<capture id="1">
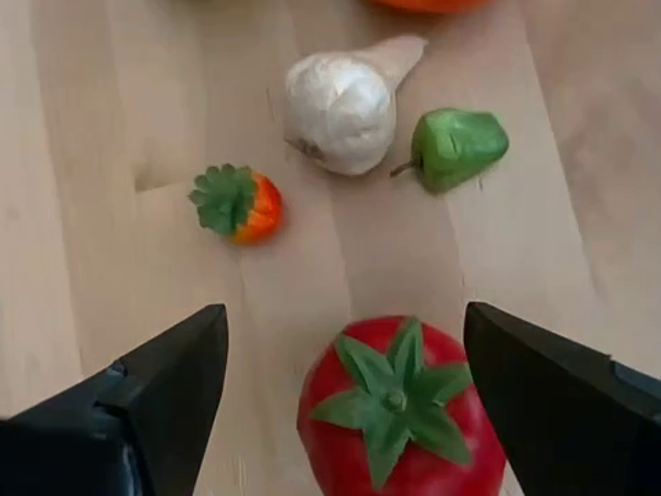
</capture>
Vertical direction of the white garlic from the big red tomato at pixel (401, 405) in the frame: up
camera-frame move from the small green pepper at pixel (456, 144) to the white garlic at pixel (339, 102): 1.7 in to the left, 0.5 in up and 0.3 in back
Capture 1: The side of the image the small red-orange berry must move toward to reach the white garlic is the right.
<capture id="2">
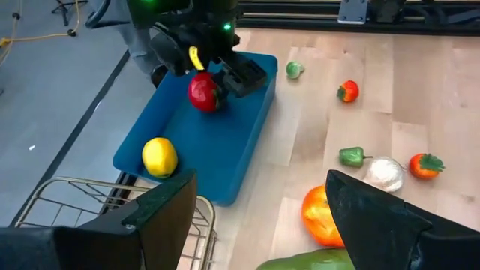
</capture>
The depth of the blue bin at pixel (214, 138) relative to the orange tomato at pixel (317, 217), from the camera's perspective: farther.
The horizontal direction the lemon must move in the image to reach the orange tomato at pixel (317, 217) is right.
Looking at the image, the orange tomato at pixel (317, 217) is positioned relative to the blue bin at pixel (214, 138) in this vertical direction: down.
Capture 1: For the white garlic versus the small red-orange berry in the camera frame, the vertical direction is up.
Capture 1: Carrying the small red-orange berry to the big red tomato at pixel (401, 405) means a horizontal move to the right in the frame.
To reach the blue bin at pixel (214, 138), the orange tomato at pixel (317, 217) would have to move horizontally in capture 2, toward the left.
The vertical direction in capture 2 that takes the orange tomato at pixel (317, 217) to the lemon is up.
